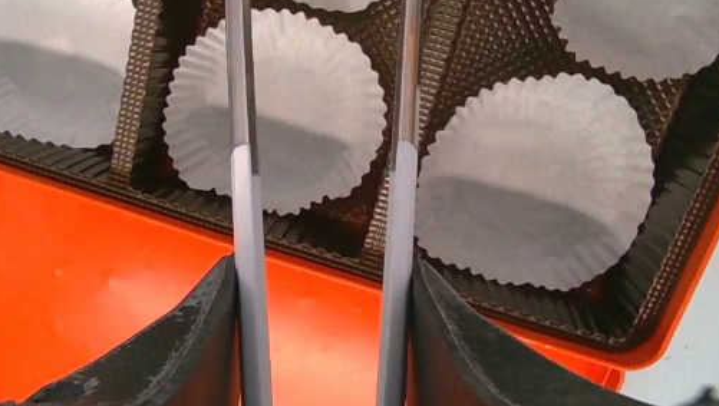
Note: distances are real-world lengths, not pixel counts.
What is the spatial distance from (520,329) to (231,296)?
146 mm

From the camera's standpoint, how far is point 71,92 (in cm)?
27.3

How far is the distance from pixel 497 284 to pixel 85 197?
165 millimetres

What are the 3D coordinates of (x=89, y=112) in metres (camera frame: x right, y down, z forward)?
(-0.121, -0.040, 0.270)

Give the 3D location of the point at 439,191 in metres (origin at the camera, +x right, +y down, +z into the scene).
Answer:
(0.033, -0.005, 0.261)

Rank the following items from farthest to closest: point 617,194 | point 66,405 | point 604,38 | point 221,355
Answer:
point 617,194 → point 604,38 → point 221,355 → point 66,405

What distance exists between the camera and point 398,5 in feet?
0.779

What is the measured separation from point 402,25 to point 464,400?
0.178 meters

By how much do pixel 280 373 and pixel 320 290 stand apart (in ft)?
0.164

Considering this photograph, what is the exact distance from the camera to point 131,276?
11.81 inches

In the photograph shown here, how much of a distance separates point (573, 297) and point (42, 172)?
0.720ft

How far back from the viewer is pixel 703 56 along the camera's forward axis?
224mm

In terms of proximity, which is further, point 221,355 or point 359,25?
point 359,25

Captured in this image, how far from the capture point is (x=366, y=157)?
0.250 m

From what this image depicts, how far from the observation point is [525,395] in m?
0.073

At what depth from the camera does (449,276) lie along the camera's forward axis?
246 mm

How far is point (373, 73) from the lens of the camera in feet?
0.791

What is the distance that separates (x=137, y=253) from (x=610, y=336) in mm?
213

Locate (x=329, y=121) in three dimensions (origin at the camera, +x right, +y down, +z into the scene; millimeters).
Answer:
(-13, -34, 258)

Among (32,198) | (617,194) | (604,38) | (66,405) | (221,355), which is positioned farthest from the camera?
(32,198)

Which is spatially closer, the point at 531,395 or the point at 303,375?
the point at 531,395

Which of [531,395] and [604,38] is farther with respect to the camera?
[604,38]

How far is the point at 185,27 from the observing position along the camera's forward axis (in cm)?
24.1
